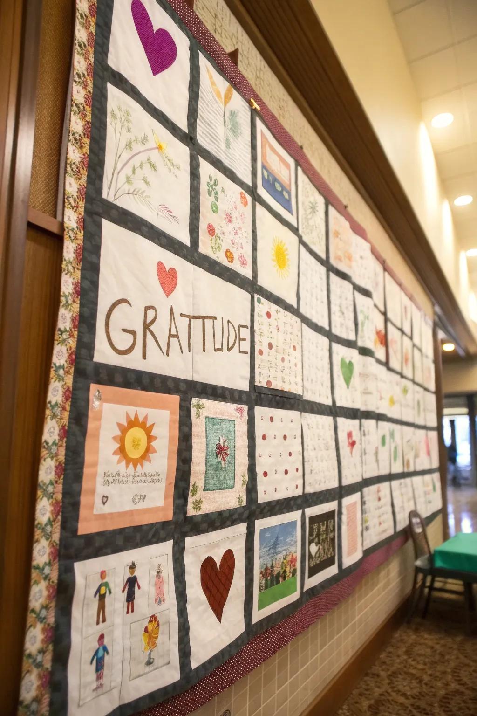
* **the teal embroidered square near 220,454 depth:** 121 cm.
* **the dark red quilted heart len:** 14 cm.
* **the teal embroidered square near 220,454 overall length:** 14 cm.
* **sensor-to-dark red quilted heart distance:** 116 cm.
